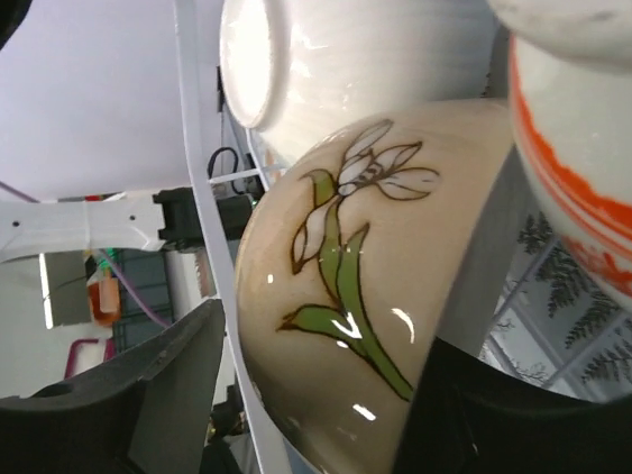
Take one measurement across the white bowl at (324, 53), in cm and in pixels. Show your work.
Actual span ≈ 10.6 cm
Edge pixels: (221, 70), (487, 70)
Apparent span = 487 - 221 = 266 px
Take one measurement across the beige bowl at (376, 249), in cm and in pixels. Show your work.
Actual span ≈ 8.6 cm
Edge pixels: (278, 427), (476, 100)
Apparent span = √((476 - 278)² + (427 - 100)²) = 382 px
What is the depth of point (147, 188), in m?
0.96
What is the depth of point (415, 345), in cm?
7.5
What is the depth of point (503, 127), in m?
0.09
